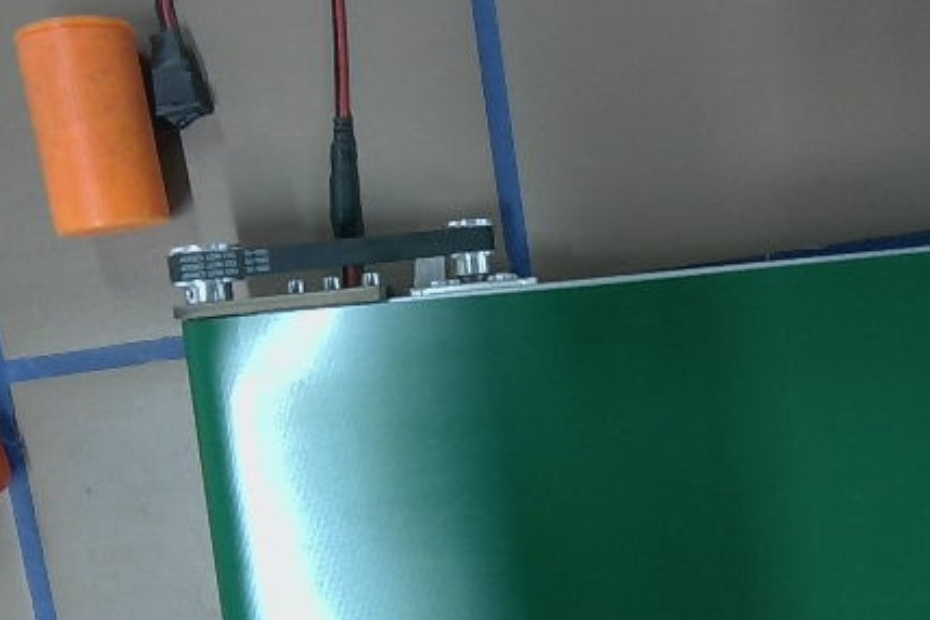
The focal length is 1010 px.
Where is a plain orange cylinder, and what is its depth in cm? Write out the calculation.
Position in the image: (79, 61)
Opposite edges: (70, 17), (113, 230)
Apparent size = √((113 - 70)² + (230 - 17)²) = 217 px
Physical size ≈ 8.2 cm
Distance from the camera = focal length · physical size / apparent size = 1010 · 8.2 / 217 = 38.2 cm
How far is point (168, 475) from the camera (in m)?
0.456
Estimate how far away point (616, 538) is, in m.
0.379
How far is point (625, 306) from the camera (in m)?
0.368
